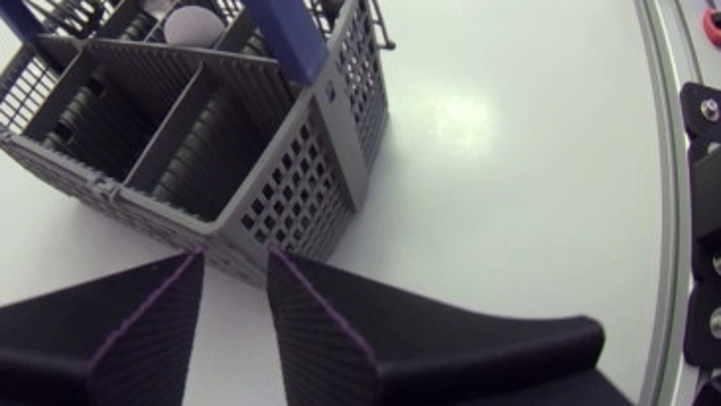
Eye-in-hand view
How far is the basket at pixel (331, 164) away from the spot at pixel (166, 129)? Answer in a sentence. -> A string stretched from the basket at pixel (331, 164) to the spot at pixel (166, 129) would measure 3.1 in.
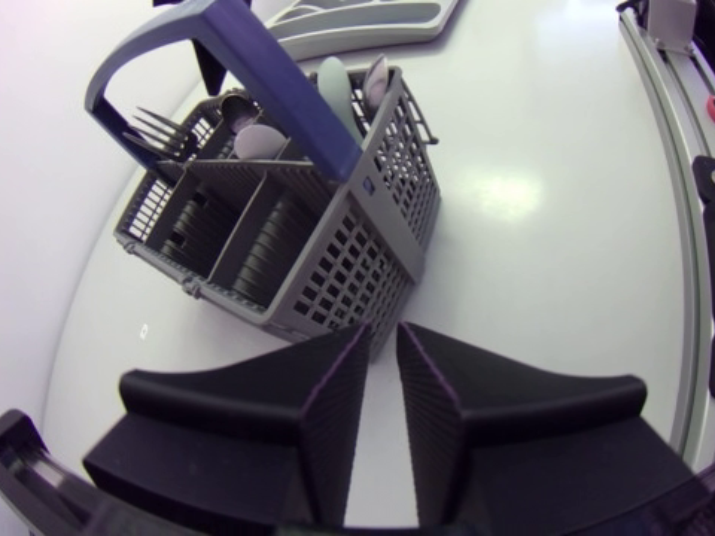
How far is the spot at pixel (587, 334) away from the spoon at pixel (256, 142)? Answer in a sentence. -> A string stretched from the spot at pixel (587, 334) to the spoon at pixel (256, 142) would measure 9.0 in.
